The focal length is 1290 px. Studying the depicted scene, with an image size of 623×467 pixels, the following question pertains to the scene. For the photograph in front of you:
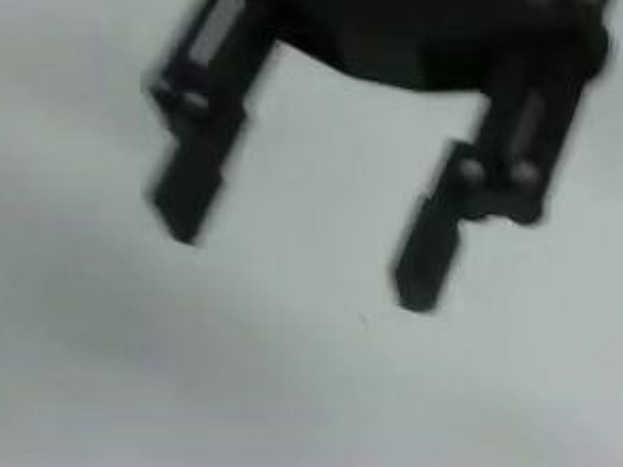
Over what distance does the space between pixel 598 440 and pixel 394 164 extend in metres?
0.136

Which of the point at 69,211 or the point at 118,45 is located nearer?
the point at 69,211

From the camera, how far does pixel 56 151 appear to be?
45.0 cm

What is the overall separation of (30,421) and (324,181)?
170 mm

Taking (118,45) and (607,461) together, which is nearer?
(607,461)

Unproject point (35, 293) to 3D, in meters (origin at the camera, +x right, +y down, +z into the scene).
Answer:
(-0.086, 0.019, 0.398)

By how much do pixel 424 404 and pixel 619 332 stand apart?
3.96 inches

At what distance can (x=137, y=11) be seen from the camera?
1.740ft

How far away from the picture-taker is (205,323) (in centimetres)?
41.4

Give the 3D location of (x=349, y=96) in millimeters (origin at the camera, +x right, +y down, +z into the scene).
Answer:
(16, -57, 537)

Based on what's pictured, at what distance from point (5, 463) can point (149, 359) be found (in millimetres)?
61

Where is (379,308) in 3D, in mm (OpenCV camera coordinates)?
(23, 26, 449)

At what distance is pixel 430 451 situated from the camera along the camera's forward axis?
40.9cm

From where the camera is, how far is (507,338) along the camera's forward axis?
1.512 feet

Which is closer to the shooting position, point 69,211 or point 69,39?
point 69,211

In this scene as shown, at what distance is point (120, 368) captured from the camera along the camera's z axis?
388mm

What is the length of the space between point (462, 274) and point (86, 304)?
14.7cm

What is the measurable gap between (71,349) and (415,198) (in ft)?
0.552

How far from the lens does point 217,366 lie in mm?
402

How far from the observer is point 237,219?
45.6cm

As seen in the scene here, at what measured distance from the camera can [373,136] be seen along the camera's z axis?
1.713 feet
